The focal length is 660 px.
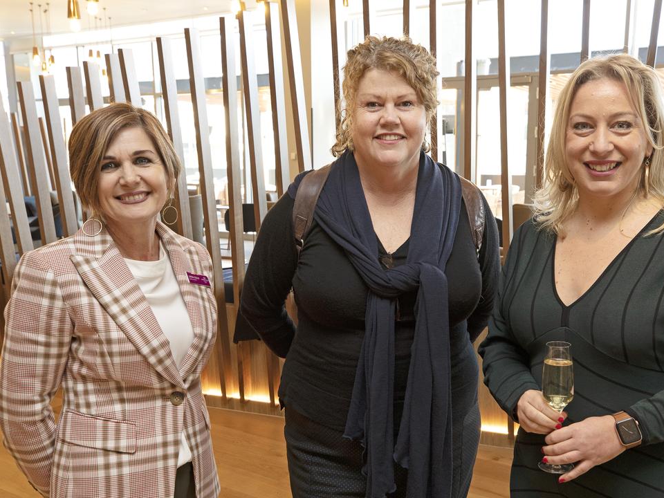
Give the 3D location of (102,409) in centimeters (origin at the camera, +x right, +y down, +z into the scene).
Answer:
(-58, 41, 172)

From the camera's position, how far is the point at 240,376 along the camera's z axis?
4.66m

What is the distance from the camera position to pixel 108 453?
5.61ft

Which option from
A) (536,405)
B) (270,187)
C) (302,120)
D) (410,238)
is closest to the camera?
(536,405)

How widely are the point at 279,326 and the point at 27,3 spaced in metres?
10.6

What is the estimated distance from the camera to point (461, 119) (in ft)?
27.1

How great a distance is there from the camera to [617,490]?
4.76 ft

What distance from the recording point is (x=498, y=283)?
190cm

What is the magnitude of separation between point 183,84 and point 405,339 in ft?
41.1

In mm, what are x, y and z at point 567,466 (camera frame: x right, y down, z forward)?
(510, 471, 1396)

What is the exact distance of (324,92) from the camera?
8.17 meters

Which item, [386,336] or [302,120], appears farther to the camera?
[302,120]

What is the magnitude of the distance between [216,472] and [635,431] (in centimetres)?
118

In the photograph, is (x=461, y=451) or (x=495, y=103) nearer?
(x=461, y=451)

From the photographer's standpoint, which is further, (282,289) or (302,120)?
(302,120)

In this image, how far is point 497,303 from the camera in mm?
1718

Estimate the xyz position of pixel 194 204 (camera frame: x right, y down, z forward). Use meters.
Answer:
(-1.32, -0.43, 6.42)

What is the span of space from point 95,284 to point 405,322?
2.60 ft

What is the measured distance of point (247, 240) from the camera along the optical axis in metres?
12.6

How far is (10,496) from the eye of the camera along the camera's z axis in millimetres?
3682

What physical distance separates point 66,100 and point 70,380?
1385 cm

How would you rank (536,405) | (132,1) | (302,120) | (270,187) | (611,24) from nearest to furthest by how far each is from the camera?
(536,405), (302,120), (611,24), (132,1), (270,187)

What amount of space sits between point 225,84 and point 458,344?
2964mm
